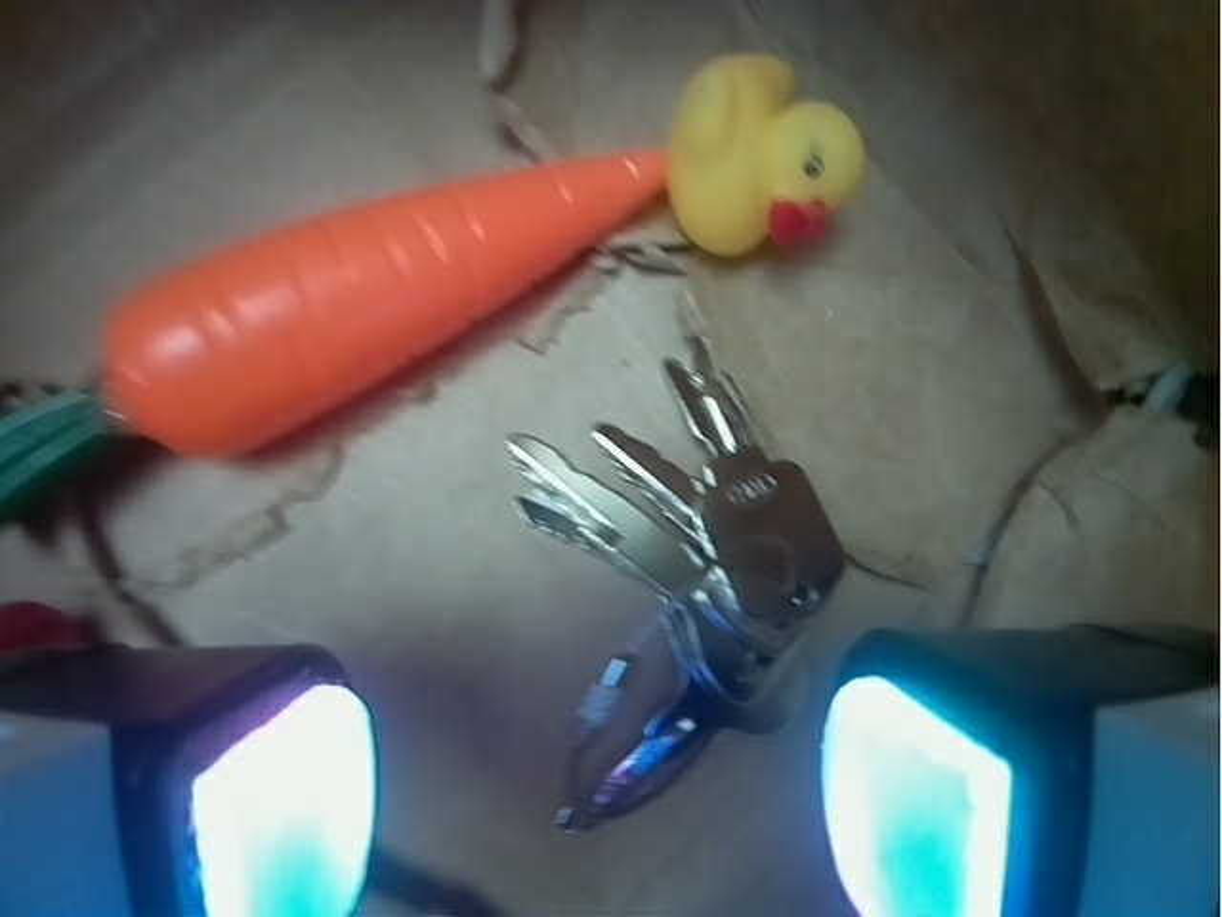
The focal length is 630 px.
<question>With a horizontal ruler's zero at the left edge of the photo, which has the smaller reading, the orange carrot or the silver keys at <697, 572>?
A. the orange carrot
B. the silver keys</question>
<answer>A</answer>
<question>I want a half-size crop that includes the orange carrot. Which half do I discard, right or left?
A. left
B. right</question>
<answer>B</answer>
